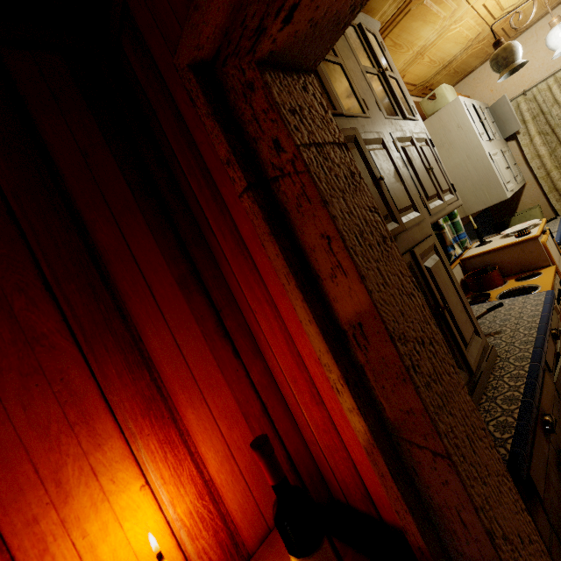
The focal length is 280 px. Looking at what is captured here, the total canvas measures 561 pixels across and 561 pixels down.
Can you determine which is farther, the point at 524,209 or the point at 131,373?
the point at 524,209

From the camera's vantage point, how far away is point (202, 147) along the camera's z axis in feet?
3.33

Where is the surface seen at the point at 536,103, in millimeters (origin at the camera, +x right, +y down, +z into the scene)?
(2981, -2054, 3262)

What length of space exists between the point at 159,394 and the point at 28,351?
39 centimetres

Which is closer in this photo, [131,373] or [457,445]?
[457,445]

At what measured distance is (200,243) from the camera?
47.3 inches

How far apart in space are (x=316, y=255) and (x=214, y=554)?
1.02 m

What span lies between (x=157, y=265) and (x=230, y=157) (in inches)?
21.1

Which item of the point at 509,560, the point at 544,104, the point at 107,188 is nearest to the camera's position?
the point at 509,560

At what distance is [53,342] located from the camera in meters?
0.83

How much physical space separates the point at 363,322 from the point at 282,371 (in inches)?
22.5

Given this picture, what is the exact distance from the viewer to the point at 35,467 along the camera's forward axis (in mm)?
739

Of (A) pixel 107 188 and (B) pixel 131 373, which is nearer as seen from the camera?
(B) pixel 131 373

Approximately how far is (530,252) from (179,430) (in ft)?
9.30

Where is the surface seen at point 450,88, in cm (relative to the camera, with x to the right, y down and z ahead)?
(182, -206, 300)

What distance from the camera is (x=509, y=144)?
359 cm

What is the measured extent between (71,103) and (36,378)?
0.98m

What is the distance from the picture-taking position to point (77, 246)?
0.94 meters

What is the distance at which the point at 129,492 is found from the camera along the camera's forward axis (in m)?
0.83

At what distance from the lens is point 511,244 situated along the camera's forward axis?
7.69 feet

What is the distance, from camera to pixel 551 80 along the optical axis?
3107 mm

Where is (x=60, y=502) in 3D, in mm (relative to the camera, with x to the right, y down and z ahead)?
(-586, 593, 748)

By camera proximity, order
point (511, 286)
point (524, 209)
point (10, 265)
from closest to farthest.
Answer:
point (10, 265)
point (511, 286)
point (524, 209)
